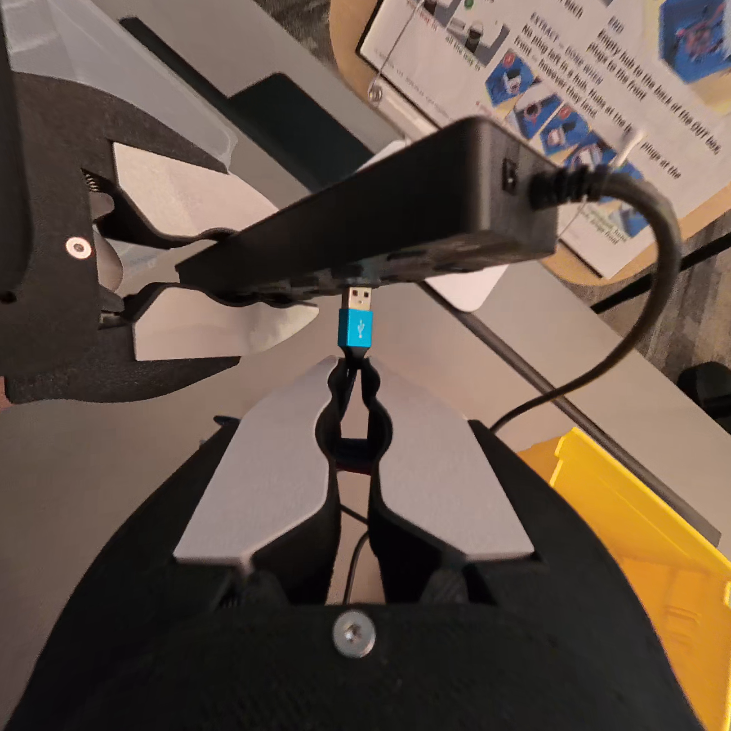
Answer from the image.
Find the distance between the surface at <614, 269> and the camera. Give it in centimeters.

31.7

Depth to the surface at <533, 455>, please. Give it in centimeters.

34.1

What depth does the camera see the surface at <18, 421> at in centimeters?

27.0

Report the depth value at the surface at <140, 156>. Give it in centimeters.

12.1

